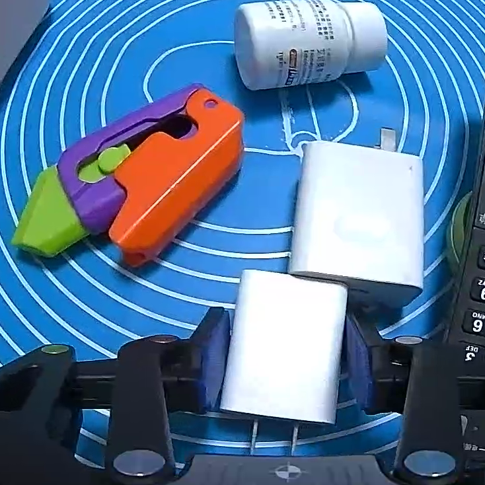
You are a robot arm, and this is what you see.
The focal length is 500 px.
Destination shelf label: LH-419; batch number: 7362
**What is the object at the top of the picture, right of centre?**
It is a white plastic bottle with printed text on it.

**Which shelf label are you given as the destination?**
The destination shelf label is LH-419.

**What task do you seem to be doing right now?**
I seem to be grasping a white plug-in charger with my gripper, to pick it up or put it down.

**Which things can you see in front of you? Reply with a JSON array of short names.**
["white charger between the gripper fingers", "another white charger", "white bottle", "orange, purple and green plastic toy", "black keypad device", "blue mat with white rings"]

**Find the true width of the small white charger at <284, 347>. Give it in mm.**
around 30 mm

